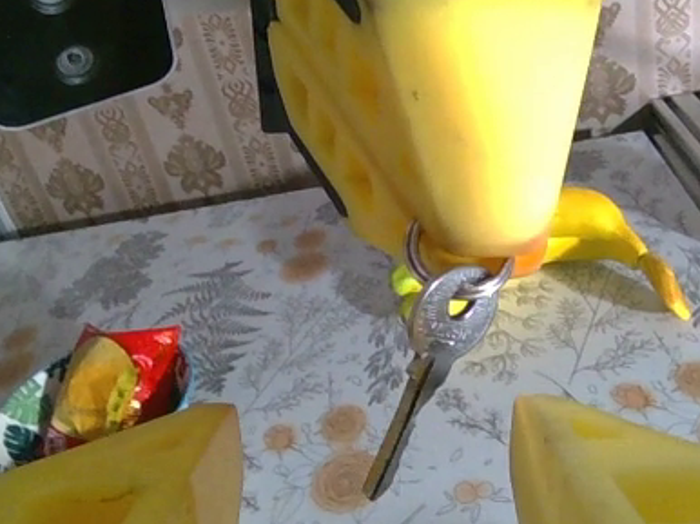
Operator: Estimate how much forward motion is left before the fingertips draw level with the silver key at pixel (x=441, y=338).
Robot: roughly 7 mm
